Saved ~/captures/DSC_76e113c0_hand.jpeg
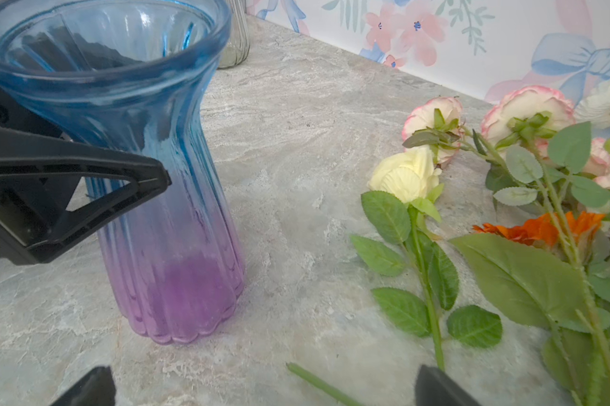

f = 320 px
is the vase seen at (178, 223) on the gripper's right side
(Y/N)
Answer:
N
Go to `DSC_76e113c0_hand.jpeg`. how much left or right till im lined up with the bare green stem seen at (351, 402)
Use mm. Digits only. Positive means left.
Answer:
-65
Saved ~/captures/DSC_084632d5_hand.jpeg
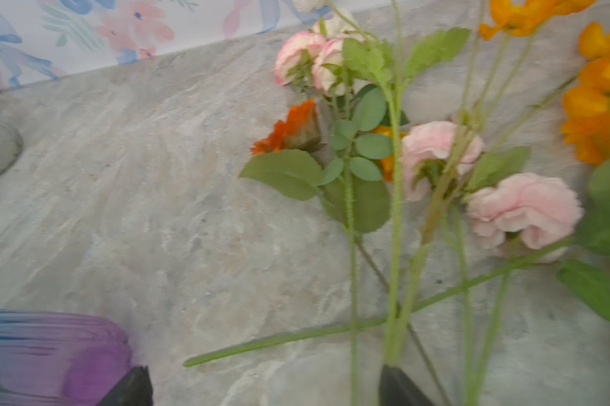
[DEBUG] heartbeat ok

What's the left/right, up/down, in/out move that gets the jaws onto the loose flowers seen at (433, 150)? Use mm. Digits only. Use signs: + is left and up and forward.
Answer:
(-152, 0, 207)
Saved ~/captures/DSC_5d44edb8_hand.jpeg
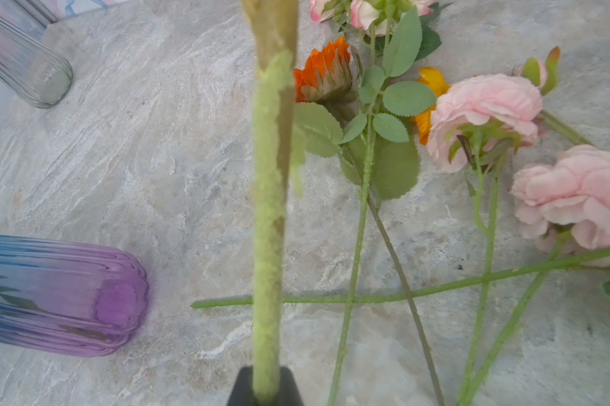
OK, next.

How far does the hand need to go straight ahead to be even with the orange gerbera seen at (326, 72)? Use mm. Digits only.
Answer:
251
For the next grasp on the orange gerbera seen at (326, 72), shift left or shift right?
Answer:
right
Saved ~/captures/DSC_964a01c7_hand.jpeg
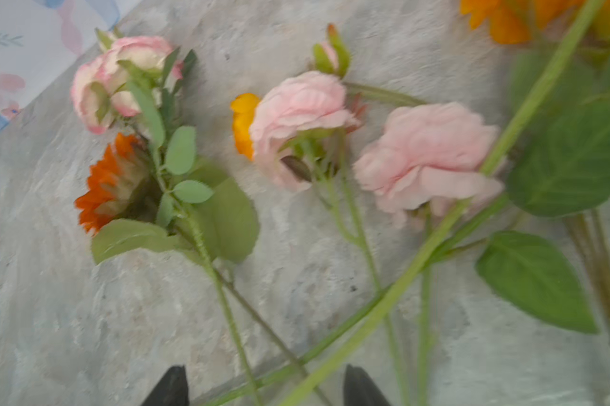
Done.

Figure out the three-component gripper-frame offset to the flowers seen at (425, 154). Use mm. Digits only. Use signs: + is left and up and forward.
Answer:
(-87, 33, 98)
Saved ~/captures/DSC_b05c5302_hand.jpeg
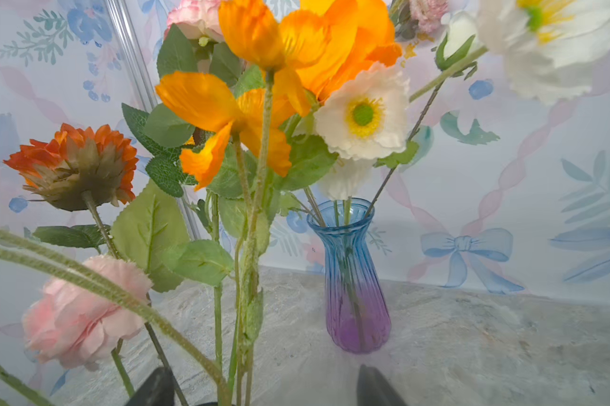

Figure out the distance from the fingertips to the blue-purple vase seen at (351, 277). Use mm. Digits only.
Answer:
423
